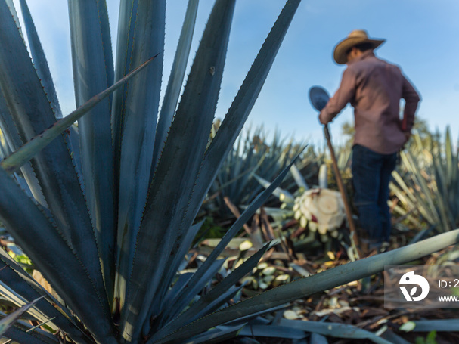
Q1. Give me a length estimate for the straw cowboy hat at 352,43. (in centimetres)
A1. About 42.5 centimetres.

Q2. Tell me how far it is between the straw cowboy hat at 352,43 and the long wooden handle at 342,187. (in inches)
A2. Roughly 50.3 inches.

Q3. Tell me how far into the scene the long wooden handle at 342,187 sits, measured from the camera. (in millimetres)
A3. 2770 millimetres or so.

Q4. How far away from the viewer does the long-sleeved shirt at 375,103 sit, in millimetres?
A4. Looks like 3104 millimetres.

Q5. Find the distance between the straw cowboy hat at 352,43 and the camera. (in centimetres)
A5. 331.2 centimetres or so.

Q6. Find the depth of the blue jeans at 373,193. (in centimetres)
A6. About 306.5 centimetres from the camera.

